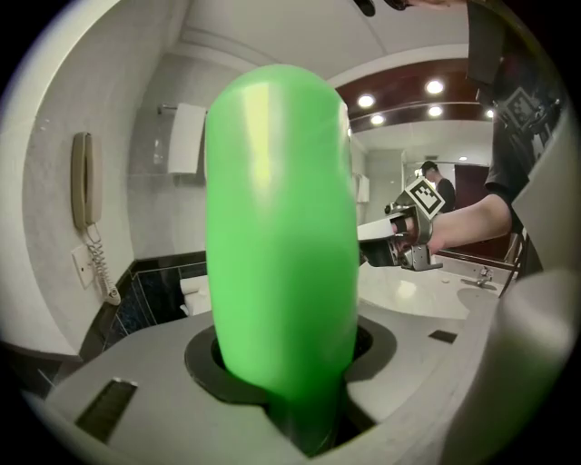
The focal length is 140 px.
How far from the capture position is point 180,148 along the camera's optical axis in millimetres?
466

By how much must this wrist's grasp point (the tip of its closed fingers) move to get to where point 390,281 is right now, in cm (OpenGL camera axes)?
(51.1, -22.9, -46.7)

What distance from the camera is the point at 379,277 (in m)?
0.633

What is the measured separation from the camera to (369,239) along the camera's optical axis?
18.7cm

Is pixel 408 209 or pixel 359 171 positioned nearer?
pixel 408 209

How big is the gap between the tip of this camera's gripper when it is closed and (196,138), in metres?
0.763

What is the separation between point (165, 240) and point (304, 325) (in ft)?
2.644

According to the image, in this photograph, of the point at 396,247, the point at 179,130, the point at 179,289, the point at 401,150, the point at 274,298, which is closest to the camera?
the point at 274,298

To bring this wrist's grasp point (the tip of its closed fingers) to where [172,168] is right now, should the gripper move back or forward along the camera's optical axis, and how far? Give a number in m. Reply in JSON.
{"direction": "forward", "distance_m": 0.349}

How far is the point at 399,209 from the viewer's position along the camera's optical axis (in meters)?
0.193

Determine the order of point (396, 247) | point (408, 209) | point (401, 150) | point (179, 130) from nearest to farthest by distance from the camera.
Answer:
1. point (408, 209)
2. point (396, 247)
3. point (179, 130)
4. point (401, 150)

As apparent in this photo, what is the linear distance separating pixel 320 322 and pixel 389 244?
22.6 cm

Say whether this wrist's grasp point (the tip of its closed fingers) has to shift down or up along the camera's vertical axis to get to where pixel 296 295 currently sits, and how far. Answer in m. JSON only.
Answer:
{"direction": "up", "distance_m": 0.029}

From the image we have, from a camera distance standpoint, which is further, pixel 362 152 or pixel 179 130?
pixel 362 152

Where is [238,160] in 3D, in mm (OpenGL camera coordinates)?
(-20, 26, -48)

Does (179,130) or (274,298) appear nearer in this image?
(274,298)

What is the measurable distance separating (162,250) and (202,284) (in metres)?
0.299

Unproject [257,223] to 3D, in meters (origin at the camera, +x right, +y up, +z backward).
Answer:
(-0.011, 0.001, -0.045)

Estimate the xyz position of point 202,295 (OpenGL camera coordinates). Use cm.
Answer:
(-37.4, -29.8, -49.6)

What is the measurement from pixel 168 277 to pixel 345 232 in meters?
0.881

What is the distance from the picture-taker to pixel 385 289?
1.723 feet

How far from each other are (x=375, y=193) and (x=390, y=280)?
213.2 cm

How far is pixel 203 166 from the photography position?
0.622 meters

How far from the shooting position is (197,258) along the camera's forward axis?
663 millimetres

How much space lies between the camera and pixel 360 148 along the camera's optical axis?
1.999m

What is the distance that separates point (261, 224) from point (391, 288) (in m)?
0.745

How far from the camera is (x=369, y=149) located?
2100 millimetres
